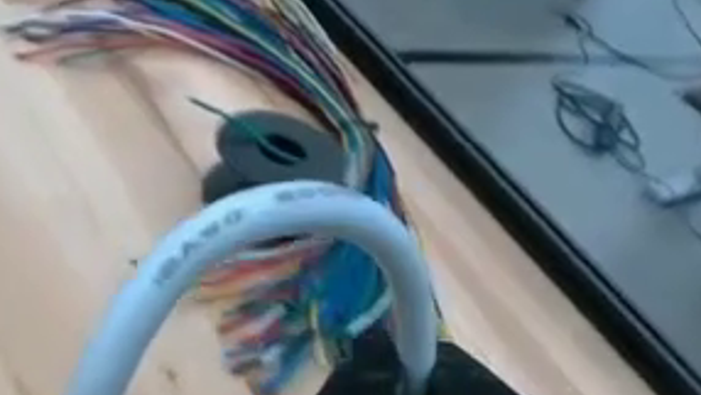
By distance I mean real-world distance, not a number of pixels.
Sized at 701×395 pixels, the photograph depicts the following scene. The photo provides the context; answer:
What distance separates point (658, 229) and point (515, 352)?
2041mm

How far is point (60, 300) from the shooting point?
0.318m

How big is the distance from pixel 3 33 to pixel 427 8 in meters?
2.499

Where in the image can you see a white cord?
(128, 325)

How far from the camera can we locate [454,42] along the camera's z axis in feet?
8.807

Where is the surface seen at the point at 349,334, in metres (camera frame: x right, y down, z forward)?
(-0.001, 0.062, 0.351)

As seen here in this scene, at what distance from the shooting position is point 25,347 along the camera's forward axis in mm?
295

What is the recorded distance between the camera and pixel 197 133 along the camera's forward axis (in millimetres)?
440

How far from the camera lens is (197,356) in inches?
12.84

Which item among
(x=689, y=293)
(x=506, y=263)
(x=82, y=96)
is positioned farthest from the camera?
(x=689, y=293)

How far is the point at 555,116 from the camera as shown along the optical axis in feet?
8.479

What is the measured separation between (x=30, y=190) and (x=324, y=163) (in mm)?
141

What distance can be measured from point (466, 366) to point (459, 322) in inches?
12.87

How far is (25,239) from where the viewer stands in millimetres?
334

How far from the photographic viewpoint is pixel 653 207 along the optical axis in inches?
94.24

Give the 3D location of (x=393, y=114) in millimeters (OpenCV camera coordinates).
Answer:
(29, -57, 550)

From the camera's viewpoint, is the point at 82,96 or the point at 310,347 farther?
the point at 82,96

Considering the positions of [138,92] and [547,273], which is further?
[547,273]
